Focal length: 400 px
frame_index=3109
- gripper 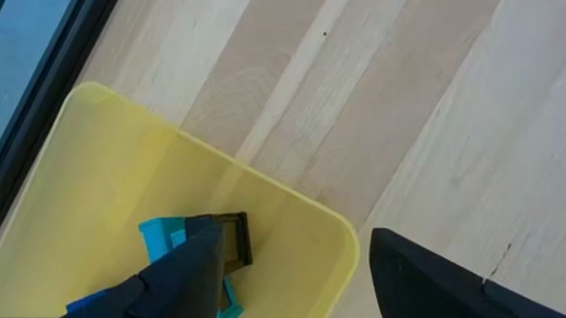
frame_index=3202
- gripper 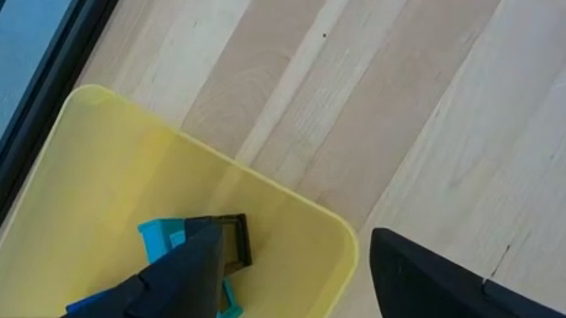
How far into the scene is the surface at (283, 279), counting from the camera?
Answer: about 25.5 centimetres
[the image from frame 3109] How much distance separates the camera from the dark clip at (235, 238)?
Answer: about 24.4 centimetres
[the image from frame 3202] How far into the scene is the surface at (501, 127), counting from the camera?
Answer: about 23.6 centimetres
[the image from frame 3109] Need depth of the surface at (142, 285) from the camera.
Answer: about 6.8 centimetres
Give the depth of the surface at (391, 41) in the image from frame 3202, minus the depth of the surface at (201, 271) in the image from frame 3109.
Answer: 17.6 centimetres
